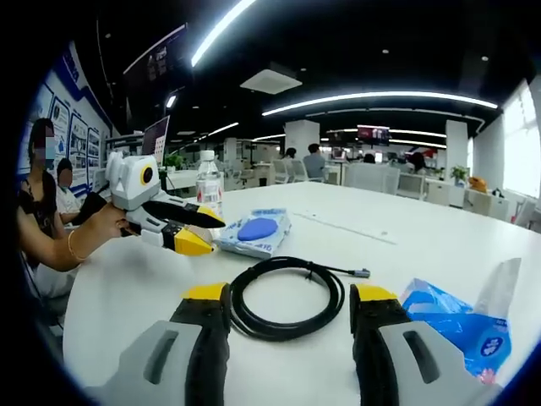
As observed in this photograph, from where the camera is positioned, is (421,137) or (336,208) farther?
(421,137)

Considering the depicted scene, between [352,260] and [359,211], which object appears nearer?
[352,260]

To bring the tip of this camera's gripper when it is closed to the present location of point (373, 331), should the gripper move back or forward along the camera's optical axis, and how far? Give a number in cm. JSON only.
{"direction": "back", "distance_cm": 7.1}

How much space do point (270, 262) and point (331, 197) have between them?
0.574m

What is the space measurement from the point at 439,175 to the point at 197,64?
6.501 m

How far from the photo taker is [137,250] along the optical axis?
26.2 cm

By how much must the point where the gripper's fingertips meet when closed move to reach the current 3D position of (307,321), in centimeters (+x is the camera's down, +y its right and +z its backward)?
(5.8, 0.8, -2.1)

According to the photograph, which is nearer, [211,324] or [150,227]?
[211,324]

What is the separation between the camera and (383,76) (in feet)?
8.533

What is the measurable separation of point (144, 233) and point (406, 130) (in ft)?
19.912

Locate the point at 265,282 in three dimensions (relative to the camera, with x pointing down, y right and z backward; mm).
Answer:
(104, -30, -227)

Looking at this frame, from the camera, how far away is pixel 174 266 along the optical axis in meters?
0.239

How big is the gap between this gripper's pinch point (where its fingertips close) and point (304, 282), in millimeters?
113

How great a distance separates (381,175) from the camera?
143.0 cm

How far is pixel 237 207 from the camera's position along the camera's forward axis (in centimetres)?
58.2

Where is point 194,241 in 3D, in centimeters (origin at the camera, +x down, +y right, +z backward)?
(3.8, -10.0, -17.3)

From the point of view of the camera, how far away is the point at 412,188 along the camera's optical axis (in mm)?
2133

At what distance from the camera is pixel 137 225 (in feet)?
0.531

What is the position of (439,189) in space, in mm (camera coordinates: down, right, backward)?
(-281, 2502, -2166)

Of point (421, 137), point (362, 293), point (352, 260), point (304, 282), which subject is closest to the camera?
point (362, 293)

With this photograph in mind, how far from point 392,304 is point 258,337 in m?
0.131

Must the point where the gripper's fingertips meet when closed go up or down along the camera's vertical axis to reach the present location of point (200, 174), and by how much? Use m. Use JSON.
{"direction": "up", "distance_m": 0.124}

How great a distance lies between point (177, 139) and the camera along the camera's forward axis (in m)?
4.689

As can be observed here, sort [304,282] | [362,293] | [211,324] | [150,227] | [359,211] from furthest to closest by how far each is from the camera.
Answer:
[359,211] → [304,282] → [150,227] → [362,293] → [211,324]

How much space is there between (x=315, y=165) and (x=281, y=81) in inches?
73.41

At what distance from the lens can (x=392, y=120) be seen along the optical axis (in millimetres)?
4361

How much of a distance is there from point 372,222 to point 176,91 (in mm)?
965
